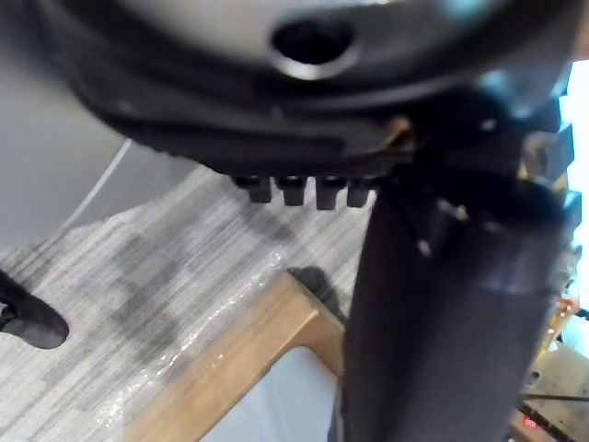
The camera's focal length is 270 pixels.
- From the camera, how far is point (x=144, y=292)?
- In camera coordinates, point (x=144, y=292) has a depth of 60.8 cm.
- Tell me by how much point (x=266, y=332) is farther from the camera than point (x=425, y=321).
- Relative to point (x=425, y=321), point (x=266, y=332) is further back by 55.4 cm.
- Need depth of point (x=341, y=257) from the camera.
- The camera sees point (x=341, y=257) at a depth of 82.8 cm.
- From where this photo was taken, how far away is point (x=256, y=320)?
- The image puts point (x=256, y=320) at a depth of 63.7 cm.
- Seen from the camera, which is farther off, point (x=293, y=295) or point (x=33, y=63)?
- Checking point (x=293, y=295) against point (x=33, y=63), the farther from the camera turns out to be point (x=293, y=295).
